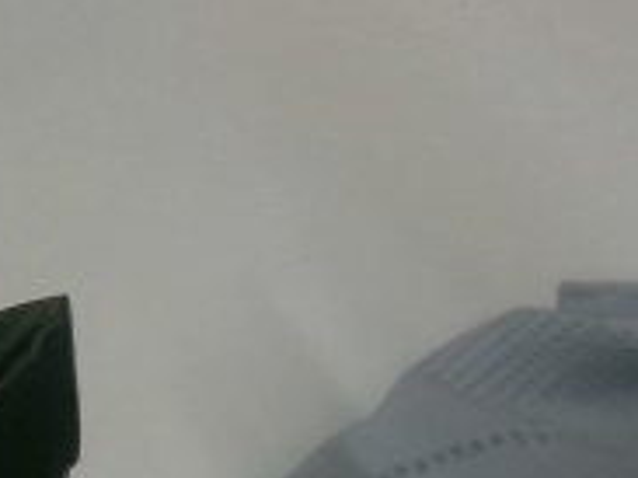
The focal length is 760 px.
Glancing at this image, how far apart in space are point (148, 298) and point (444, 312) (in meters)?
0.095

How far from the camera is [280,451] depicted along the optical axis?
20.7 cm

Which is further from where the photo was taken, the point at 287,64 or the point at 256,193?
the point at 287,64

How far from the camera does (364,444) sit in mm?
187

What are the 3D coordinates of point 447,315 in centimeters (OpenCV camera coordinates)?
(3.9, 2.4, 23.1)

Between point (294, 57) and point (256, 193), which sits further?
point (294, 57)

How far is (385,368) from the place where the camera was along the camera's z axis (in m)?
0.221

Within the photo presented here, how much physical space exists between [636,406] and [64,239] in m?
0.190

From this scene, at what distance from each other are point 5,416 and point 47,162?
23.2 cm

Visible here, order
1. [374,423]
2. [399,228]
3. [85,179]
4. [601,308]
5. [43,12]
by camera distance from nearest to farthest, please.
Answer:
1. [374,423]
2. [601,308]
3. [399,228]
4. [85,179]
5. [43,12]

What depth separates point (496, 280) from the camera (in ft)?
0.777

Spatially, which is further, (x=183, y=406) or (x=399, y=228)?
(x=399, y=228)

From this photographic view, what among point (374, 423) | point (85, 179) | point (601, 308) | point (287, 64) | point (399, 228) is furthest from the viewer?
point (287, 64)

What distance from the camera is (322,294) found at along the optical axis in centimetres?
24.0

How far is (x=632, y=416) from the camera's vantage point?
19.2 centimetres

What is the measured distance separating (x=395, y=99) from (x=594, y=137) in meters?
0.073

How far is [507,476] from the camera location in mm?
181

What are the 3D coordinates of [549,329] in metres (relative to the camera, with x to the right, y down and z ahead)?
(0.063, 0.025, 0.207)

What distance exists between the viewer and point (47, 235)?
0.873ft

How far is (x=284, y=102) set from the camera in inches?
11.74

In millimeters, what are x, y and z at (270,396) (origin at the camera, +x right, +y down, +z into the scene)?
(-14, 46, 219)

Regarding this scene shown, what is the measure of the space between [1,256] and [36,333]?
0.638ft
